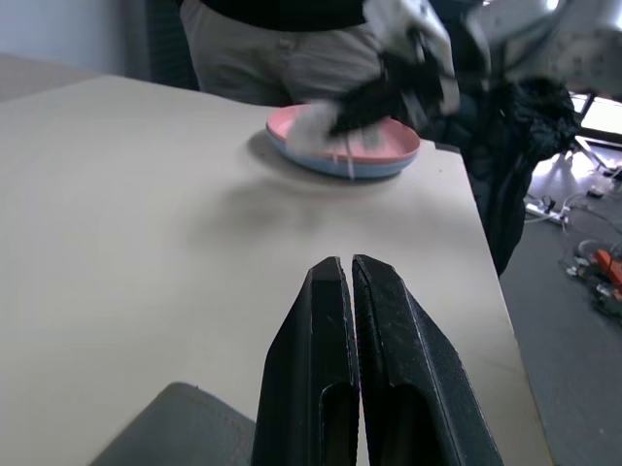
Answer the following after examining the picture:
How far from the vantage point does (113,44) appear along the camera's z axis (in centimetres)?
90.9

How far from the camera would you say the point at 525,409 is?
0.657 feet

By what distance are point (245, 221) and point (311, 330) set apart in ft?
0.832

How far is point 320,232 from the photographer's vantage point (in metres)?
0.312

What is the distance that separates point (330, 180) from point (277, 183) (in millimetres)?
57

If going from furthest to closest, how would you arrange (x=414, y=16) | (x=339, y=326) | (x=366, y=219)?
(x=366, y=219) → (x=414, y=16) → (x=339, y=326)

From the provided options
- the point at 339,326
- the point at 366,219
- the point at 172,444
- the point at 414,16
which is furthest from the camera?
the point at 366,219

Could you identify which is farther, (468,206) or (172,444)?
(468,206)

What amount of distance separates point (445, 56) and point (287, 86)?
54.5 centimetres

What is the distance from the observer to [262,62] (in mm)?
748

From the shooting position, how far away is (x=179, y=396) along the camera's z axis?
0.170 metres

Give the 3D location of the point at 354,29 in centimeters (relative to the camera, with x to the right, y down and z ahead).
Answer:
(7.3, -35.3, 65.6)

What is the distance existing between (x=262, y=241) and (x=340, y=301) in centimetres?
22.2

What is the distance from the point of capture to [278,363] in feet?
0.214

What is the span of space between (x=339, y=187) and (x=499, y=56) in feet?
0.569

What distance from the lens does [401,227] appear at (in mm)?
336

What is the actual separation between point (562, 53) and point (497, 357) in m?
0.229

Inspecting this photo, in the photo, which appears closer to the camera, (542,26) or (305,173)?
(542,26)

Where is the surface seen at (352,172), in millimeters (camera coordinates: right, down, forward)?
(42, -64, 396)

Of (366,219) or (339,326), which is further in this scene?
(366,219)

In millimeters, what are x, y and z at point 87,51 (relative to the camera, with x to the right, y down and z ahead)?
(-502, -411, 850)

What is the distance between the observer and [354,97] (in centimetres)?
27.3

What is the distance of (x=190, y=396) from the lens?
0.559 ft
